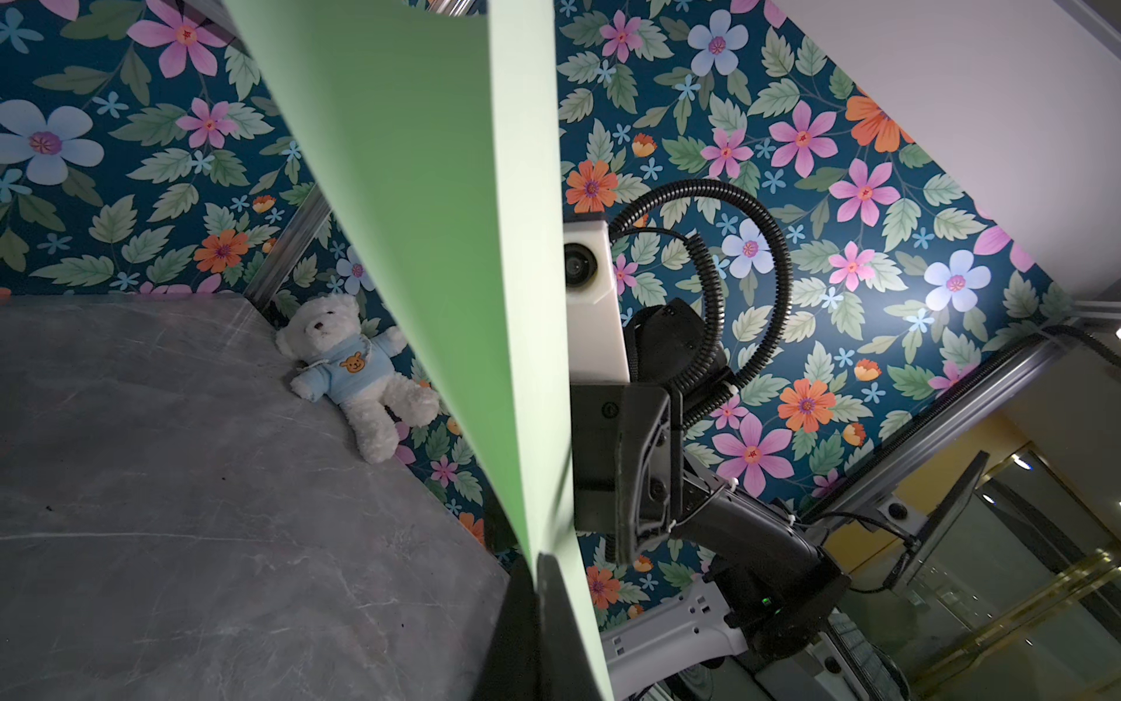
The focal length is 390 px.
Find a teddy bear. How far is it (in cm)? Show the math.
Location: (348, 371)
Edge pixels: (295, 312), (415, 426)
Size in pixels = √((415 - 295)² + (426 - 312)²) = 166 px
True size ≈ 28.8 cm
Distance = focal length · true size / size in pixels = 390 · 28.8 / 166 = 67.7 cm
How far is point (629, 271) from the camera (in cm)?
68.4
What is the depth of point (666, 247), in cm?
66.8
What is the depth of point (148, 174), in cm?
49.9
